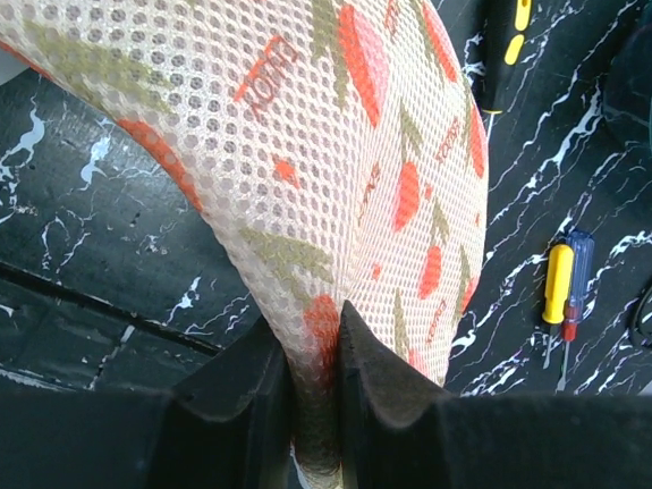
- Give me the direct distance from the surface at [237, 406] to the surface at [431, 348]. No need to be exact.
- 14 centimeters
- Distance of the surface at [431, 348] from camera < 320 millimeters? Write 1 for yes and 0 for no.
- 1
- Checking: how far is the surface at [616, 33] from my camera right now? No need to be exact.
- 37 centimeters
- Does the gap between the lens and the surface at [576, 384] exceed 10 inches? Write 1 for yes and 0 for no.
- 1
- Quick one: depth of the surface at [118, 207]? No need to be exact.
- 30 centimeters
